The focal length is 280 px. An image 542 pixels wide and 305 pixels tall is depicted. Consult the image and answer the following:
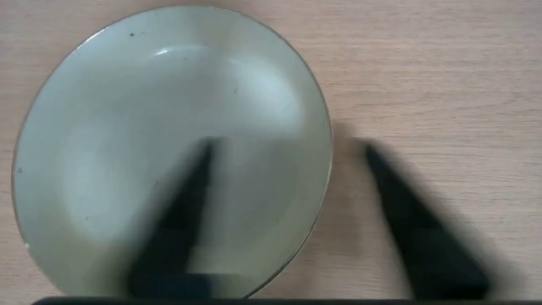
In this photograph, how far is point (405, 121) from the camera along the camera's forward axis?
0.539 feet

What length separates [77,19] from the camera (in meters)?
0.213

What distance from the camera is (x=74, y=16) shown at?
0.214 m

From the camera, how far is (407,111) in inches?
6.43

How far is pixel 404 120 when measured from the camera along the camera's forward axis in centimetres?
16.4

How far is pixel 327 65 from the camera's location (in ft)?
0.550

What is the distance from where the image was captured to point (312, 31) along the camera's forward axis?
0.172 m

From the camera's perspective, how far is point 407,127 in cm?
16.4
